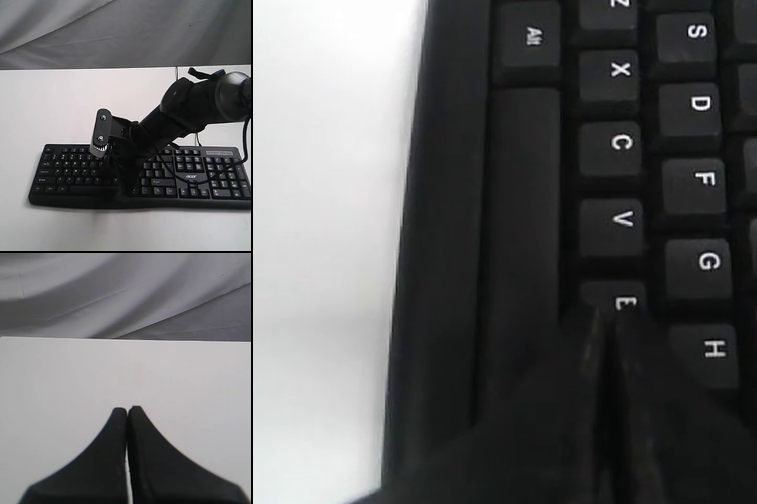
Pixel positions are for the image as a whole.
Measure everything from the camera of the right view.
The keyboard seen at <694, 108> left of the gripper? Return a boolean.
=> False
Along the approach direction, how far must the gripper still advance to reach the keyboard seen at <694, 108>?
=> About 53 millimetres.
